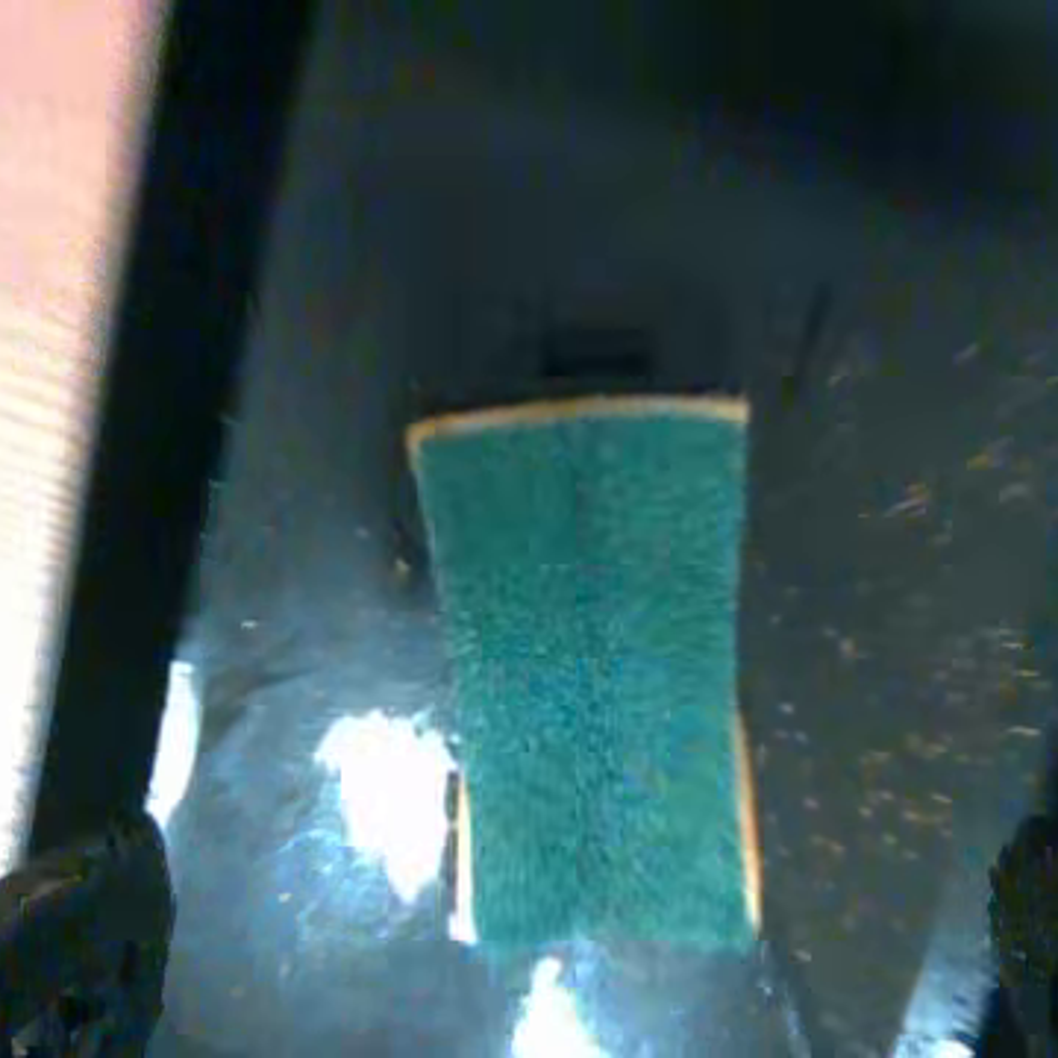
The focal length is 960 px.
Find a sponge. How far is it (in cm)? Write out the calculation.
Pixel: (592, 677)
Edges: (575, 402), (585, 937)
Size in the image = sqrt((585 - 575)^2 + (937 - 402)^2) = 535 px
Actual size: about 9.1 cm
Depth = focal length * actual size / size in the image = 960 * 9.1 / 535 = 16.3 cm
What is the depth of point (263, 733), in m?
0.185
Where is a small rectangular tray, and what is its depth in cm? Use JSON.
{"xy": [962, 589], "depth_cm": 18.4}
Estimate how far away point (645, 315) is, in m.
0.176
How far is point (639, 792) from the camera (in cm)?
16.0
